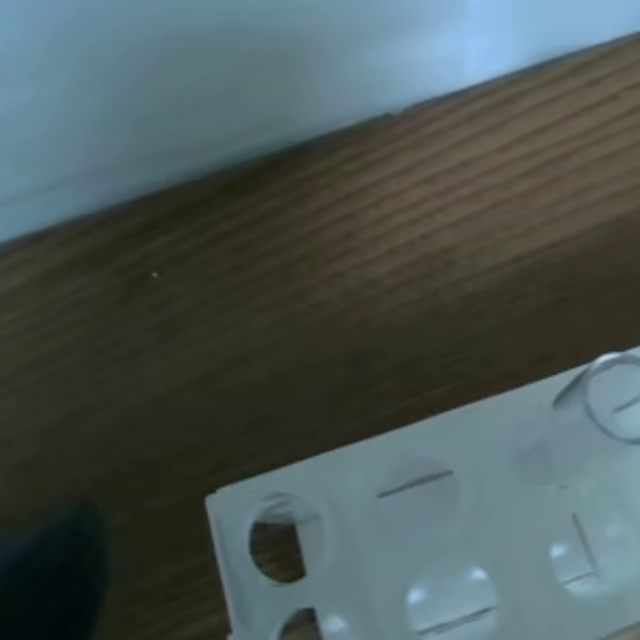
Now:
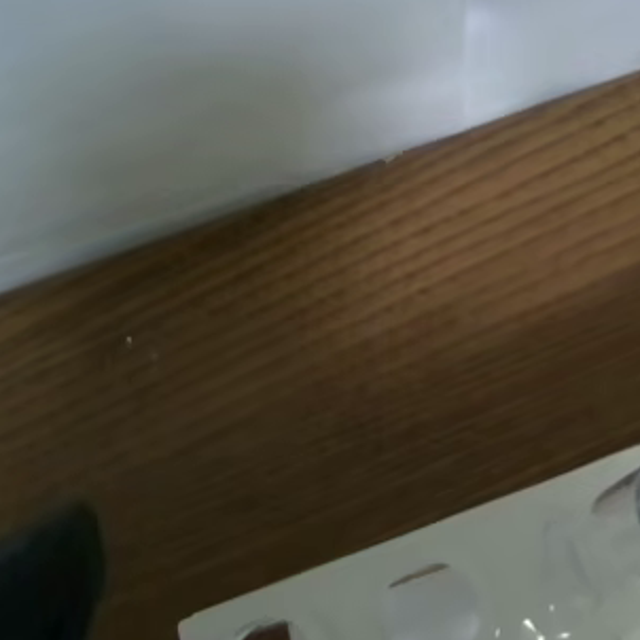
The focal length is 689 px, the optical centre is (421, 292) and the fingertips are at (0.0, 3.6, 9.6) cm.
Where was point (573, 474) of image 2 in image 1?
[539, 383]
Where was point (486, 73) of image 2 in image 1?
[486, 35]
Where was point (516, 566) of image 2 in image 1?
[494, 460]
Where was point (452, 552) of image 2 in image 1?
[437, 446]
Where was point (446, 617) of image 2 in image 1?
[432, 508]
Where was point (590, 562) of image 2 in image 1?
[551, 451]
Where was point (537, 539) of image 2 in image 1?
[508, 436]
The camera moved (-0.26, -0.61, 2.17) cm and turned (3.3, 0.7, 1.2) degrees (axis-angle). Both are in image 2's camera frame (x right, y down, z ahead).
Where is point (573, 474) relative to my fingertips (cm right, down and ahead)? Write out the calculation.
Same point in image 1: (539, 383)
Lens distortion: small
Without the rotation = (539, 383) rotated by (-3.3, -0.7, -1.2) degrees = (534, 421)
Shift in y = 421 - 474 = -53 px
Pixels from centre = 421 - 292 = 129 px
Depth = (focal length * move down - pixels from centre * move ahead) / shift = (689 * (-0.61) - 129 * 2.17) / (-53) = (-420.29 - 279.93) / (-53) = -700.22 / (-53) = 13.2 cm
Right of the camera = (x - centre x) * depth / focal length = (573 - 421) * 13.2 / 689 = 2.9 cm
Down from the camera = (y - centre y) * depth / focal length = (474 - 292) * 13.2 / 689 = 3.5 cm
From the fingertips = (right, down, depth) - fingertips = (2.9, 3.5, 13.2) - (0.0, 3.6, 9.6) = (2.9, -0.1, 3.6) cm
Is that point where the fingertips would close? no
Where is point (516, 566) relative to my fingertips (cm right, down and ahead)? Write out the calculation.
Same point in image 1: (494, 460)
Lens distortion: small
Without the rotation = (494, 460) rotated by (-3.3, -0.7, -1.2) degrees = (491, 501)
Shift in y = 501 - 566 = -65 px
Pixels from centre = 501 - 292 = 209 px
Depth = (focal length * move down - pixels from centre * move ahead) / shift = (689 * (-0.61) - 209 * 2.17) / (-65) = (-420.29 - 453.53) / (-65) = -873.82 / (-65) = 13.4 cm
Right of the camera = (x - centre x) * depth / focal length = (516 - 421) * 13.4 / 689 = 1.8 cm
Down from the camera = (y - centre y) * depth / focal length = (566 - 292) * 13.4 / 689 = 5.3 cm
From the fingertips = (right, down, depth) - fingertips = (1.8, 5.3, 13.4) - (0.0, 3.6, 9.6) = (1.8, 1.7, 3.8) cm
Is that point where the fingertips would close? no
